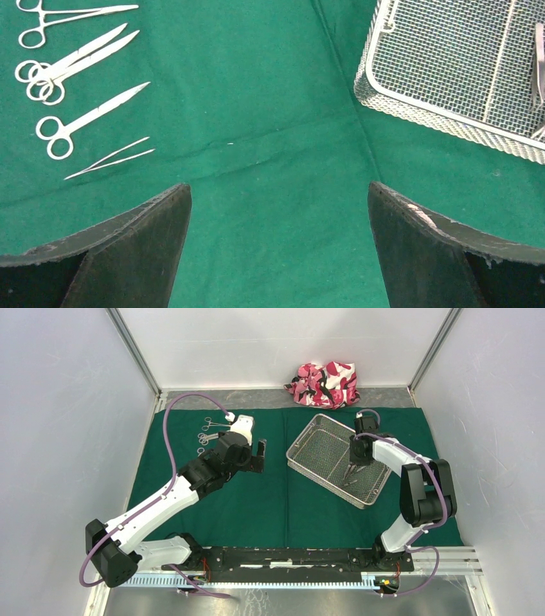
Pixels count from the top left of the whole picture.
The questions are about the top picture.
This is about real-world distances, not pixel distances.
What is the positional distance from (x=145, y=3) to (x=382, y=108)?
0.31 meters

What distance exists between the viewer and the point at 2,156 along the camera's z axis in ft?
1.14

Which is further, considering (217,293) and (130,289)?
(217,293)

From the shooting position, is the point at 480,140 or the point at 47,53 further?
the point at 47,53

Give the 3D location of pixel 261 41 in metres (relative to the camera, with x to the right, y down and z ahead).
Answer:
(-0.013, -0.134, 0.364)

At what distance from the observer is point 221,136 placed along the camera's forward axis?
1.151 ft

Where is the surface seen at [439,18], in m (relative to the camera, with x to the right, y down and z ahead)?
(0.208, -0.168, 0.368)

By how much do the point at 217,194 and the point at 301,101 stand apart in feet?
0.47

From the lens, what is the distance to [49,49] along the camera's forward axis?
1.186 feet

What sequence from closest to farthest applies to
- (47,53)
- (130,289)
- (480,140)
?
1. (130,289)
2. (480,140)
3. (47,53)

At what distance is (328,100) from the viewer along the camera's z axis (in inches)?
14.02

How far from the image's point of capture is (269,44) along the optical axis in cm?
36.4

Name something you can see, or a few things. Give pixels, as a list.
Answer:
- mesh tray [438, 119]

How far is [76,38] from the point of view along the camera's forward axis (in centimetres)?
36.3

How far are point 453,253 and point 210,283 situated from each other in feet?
1.00

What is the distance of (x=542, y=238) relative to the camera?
340mm

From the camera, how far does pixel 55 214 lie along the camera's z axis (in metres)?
0.34

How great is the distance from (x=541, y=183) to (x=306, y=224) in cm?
28.1
